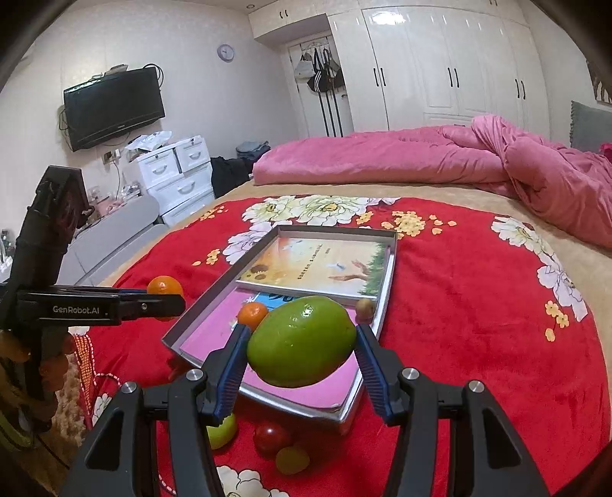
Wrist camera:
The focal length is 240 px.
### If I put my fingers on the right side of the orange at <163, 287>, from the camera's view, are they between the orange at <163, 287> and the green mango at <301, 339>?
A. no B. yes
B.

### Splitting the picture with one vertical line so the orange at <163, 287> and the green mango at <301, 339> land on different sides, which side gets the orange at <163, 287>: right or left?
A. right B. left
B.

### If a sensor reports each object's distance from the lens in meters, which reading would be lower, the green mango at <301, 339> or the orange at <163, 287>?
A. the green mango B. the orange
A.

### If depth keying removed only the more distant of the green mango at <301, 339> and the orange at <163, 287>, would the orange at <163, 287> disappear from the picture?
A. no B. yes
B.

